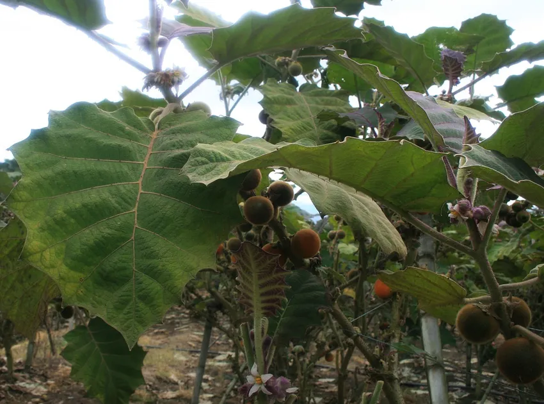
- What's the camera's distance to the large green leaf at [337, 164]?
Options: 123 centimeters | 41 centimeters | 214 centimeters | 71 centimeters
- 71 centimeters
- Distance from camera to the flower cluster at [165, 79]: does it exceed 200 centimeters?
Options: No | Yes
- No
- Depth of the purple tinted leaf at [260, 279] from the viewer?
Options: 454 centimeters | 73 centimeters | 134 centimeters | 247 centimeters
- 73 centimeters
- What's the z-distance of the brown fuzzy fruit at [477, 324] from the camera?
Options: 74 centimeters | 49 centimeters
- 74 centimeters
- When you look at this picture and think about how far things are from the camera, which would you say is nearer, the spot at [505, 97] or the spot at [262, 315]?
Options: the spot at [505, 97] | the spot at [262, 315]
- the spot at [262, 315]
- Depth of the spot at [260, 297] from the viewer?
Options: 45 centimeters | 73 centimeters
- 73 centimeters
